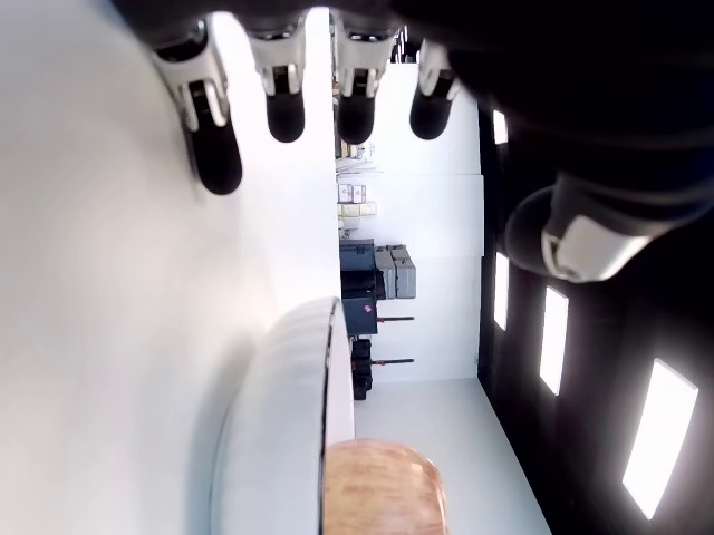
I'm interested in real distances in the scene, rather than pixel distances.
pixel (425, 439) distance from pixel (601, 415) = 5 feet
proximity winner pixel (184, 119) vs pixel (425, 439) = pixel (184, 119)
pixel (565, 388) distance from viewpoint = 9 feet
pixel (488, 438) depth (from camera) = 11 feet
